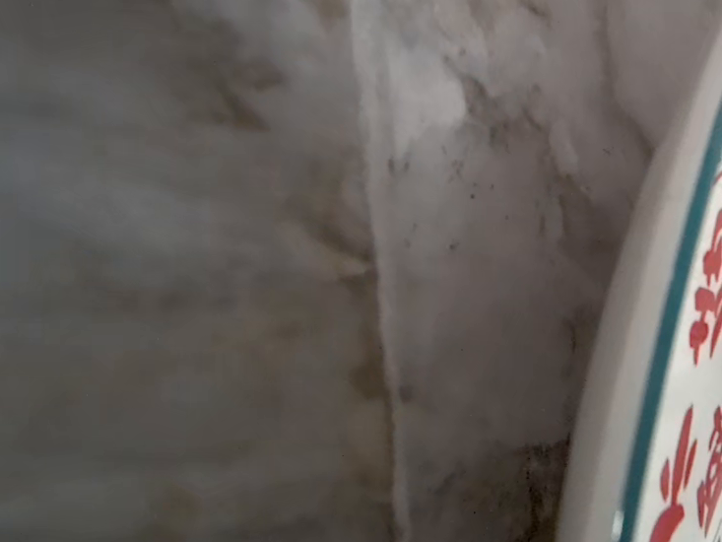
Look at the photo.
### Depth reading at pixel (208, 533)?
9.4 cm

### Quick one: depth of pixel (618, 43)?
13.9 cm

### What depth would a depth sensor at the camera report for pixel (126, 504)?
8.9 cm

### Pixel (249, 28) and pixel (632, 12): which of them is farther from the lens?
Pixel (632, 12)

### How far does pixel (330, 204) lie from the point of view of this shot?
10.1 cm

### I'm wondering how far pixel (208, 533) is from pixel (618, 43).
11.8 cm

### In three-dimensional space, how far apart are pixel (164, 256) and pixel (249, 28)?
2.9 cm

